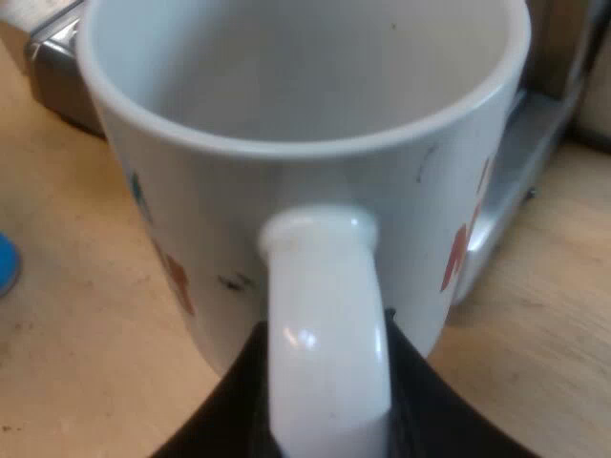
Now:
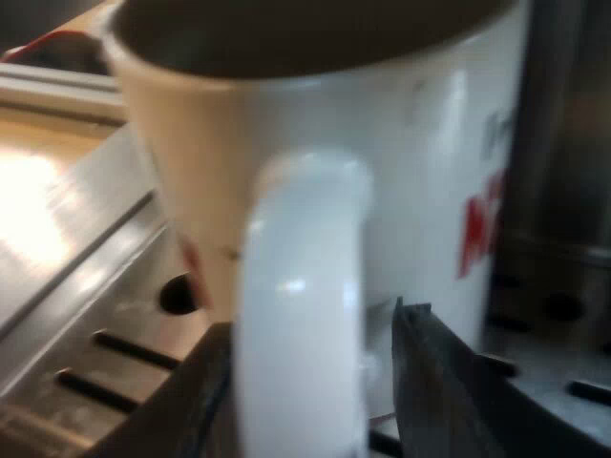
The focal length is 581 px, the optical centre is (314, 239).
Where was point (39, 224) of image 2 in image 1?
out of view
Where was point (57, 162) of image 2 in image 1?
out of view
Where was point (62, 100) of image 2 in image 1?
out of view
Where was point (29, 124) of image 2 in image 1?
out of view
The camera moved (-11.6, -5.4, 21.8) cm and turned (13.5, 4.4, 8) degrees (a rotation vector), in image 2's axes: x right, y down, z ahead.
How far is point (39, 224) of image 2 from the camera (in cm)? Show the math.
Match in image 1: out of view, so can't triangulate
Estimated depth ≈ 25.1 cm
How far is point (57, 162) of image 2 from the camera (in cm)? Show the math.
Match in image 1: out of view, so can't triangulate
Estimated depth ≈ 36.0 cm
